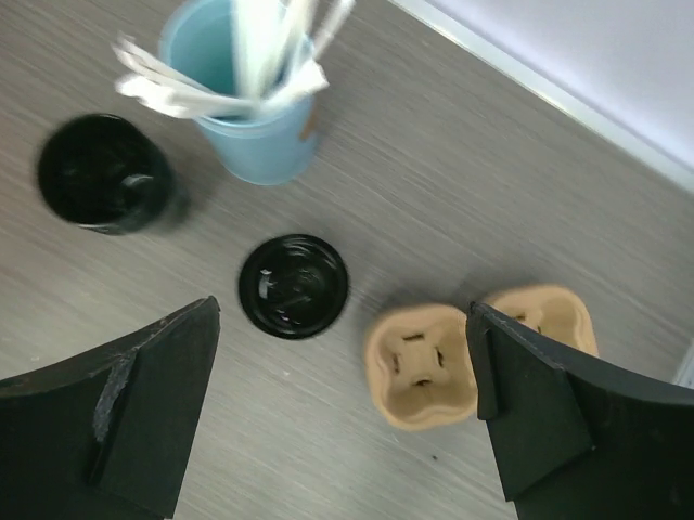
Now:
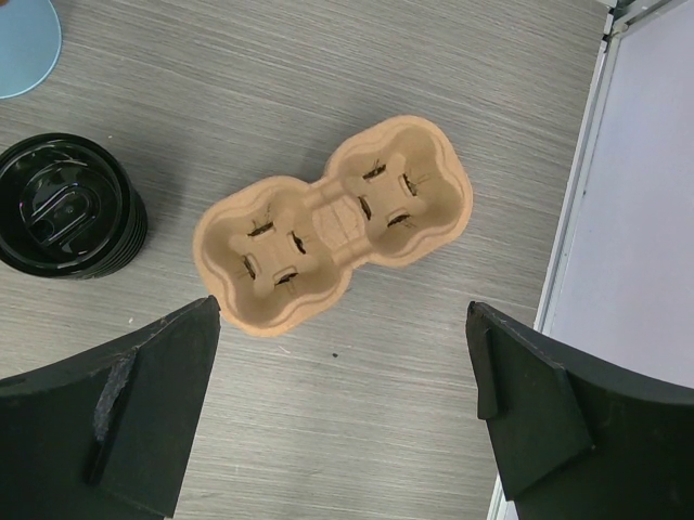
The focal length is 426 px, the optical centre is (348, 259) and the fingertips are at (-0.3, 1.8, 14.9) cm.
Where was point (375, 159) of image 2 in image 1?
[522, 311]
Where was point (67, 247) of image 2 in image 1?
[285, 315]
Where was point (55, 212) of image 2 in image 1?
[286, 288]
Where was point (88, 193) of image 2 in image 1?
[314, 280]
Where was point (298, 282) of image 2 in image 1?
[433, 390]
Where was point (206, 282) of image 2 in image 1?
[370, 370]
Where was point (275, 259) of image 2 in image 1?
[417, 364]
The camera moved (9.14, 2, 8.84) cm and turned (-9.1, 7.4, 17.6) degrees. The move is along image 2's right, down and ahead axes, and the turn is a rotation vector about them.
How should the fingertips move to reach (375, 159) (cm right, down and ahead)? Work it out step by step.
Match in image 1: (522, 311)
Lens distortion: small
Corrected for the turn = (522, 311) rotated by (9.1, -7.4, -17.6) degrees = (459, 199)
Parallax in x = 459 - 375 = 84 px
Pixels from centre = 459 - 348 = 111 px
Depth = (focal length * move right - pixels from centre * move ahead) / parallax = (426 * 9.14 - 111 * 8.84) / 84 = (3893.64 - 981.24) / 84 = 2912.4 / 84 = 34.7 cm
Right of the camera = (x - centre x) * depth / focal length = (375 - 348) * 34.7 / 426 = 2.2 cm
Down from the camera = (y - centre y) * depth / focal length = (159 - 259) * 34.7 / 426 = -8.1 cm
Offset = (right, down, depth) - fingertips = (2.2, -8.1, 34.7) - (-0.3, 1.8, 14.9) = (2.5, -9.9, 19.8) cm
Between the fingers? no
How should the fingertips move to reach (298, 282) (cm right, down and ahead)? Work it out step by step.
Match in image 1: (433, 390)
Lens distortion: small
Corrected for the turn = (433, 390) rotated by (9.1, -7.4, -17.6) degrees = (400, 296)
Parallax in x = 400 - 298 = 102 px
Pixels from centre = 400 - 348 = 52 px
Depth = (focal length * move right - pixels from centre * move ahead) / parallax = (426 * 9.14 - 52 * 8.84) / 102 = (3893.64 - 459.68) / 102 = 3433.96 / 102 = 33.7 cm
Right of the camera = (x - centre x) * depth / focal length = (298 - 348) * 33.7 / 426 = -4.0 cm
Down from the camera = (y - centre y) * depth / focal length = (282 - 259) * 33.7 / 426 = 1.8 cm
Offset = (right, down, depth) - fingertips = (-4.0, 1.8, 33.7) - (-0.3, 1.8, 14.9) = (-3.7, 0.0, 18.8) cm
Between the fingers? no
